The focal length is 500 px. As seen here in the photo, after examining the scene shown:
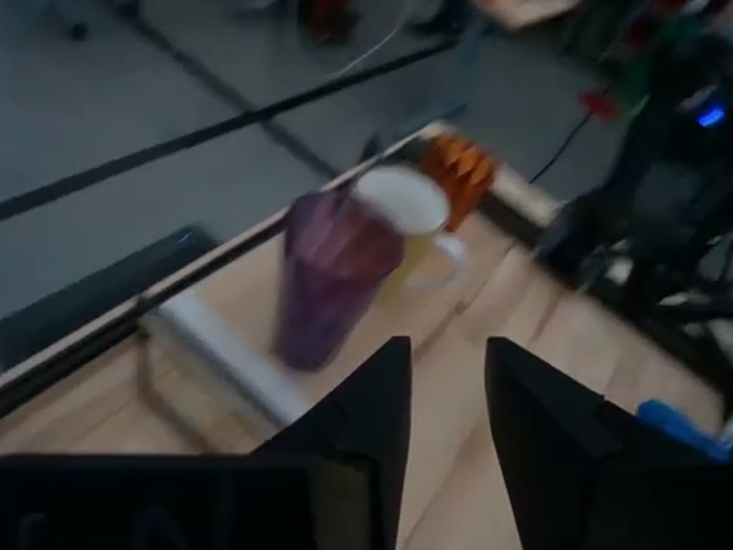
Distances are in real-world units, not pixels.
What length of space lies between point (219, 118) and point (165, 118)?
8.50 inches

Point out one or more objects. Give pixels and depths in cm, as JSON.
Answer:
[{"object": "tumbler", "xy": [326, 275], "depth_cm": 35.5}]

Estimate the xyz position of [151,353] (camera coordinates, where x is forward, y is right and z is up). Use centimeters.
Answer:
(59.2, -24.6, -9.1)

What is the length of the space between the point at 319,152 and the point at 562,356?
1.756 metres

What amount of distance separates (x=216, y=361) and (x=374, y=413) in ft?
1.319

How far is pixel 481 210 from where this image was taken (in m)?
0.921

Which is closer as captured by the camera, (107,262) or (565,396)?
(565,396)

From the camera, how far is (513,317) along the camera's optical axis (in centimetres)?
77.9

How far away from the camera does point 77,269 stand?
163.9cm

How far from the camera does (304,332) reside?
0.413 meters

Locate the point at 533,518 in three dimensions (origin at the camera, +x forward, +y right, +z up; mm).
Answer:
(77, 27, -39)

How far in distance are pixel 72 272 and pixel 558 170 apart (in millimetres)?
2265

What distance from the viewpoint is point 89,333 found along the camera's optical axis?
0.577 m

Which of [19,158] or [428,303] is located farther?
[19,158]

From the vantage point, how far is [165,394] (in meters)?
0.566

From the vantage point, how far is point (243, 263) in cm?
51.9

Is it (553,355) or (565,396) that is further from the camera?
(553,355)

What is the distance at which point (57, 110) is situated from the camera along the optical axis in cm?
200.0
